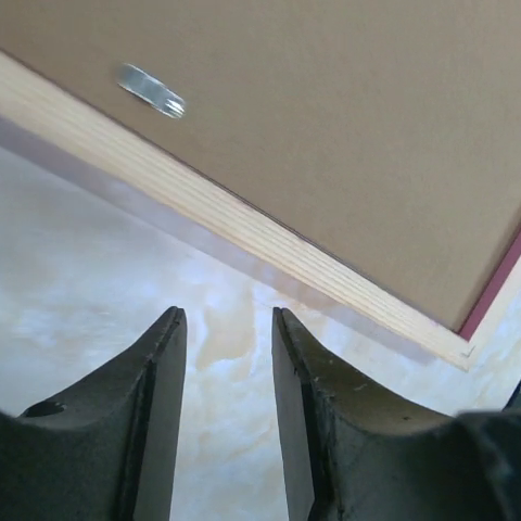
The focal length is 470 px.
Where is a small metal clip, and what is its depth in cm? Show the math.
Pixel: (136, 80)
Endpoints: (120, 71), (183, 112)
Apparent size = √((183 - 120)² + (112 - 71)²) = 75 px
True size ≈ 2.6 cm
Distance from the camera = focal length · true size / apparent size = 470 · 2.6 / 75 = 16.3 cm
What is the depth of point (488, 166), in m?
0.24
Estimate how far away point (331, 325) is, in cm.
23.8
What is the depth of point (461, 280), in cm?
26.7
